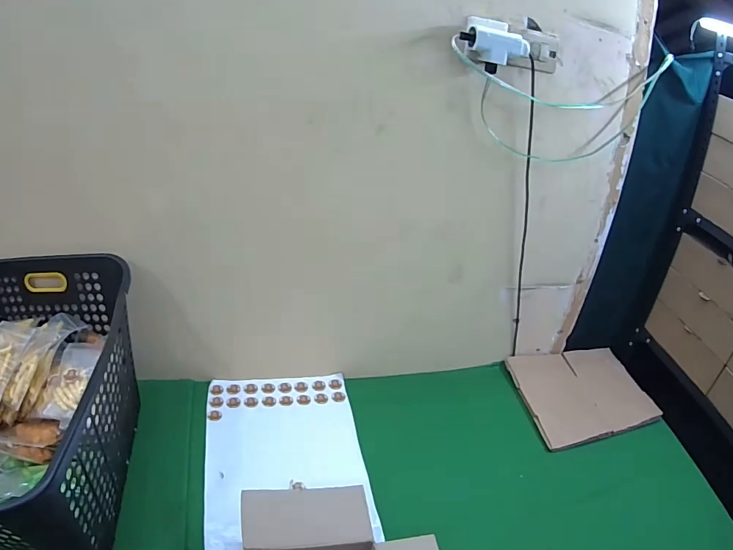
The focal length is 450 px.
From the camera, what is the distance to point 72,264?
742 millimetres

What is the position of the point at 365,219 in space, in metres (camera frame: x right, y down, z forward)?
(-0.001, -0.108, 0.875)

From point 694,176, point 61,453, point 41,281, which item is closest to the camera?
point 61,453

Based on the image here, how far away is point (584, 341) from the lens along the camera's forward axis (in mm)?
1235

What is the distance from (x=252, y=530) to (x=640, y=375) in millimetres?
1131

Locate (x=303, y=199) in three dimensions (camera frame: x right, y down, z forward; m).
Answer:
(-0.118, -0.143, 0.838)

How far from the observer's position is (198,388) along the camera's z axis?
96.6 centimetres

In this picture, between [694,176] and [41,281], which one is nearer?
[41,281]

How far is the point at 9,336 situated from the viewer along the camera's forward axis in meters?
0.634

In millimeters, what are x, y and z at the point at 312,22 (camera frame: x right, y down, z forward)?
(-86, -451, 713)

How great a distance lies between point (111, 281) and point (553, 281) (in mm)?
1028

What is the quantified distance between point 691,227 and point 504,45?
2.571 feet

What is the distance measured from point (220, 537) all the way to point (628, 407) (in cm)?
106.2

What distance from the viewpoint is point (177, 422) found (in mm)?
859

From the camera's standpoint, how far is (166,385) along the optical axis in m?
0.936

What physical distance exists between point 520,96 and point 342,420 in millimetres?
750

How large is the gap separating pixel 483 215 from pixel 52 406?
0.897 metres

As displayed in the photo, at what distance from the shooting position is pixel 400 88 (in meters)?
0.753

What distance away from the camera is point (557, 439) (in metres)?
0.942

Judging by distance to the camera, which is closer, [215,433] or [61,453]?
[61,453]

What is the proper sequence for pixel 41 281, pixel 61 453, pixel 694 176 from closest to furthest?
pixel 61 453 < pixel 41 281 < pixel 694 176

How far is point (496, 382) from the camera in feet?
3.659
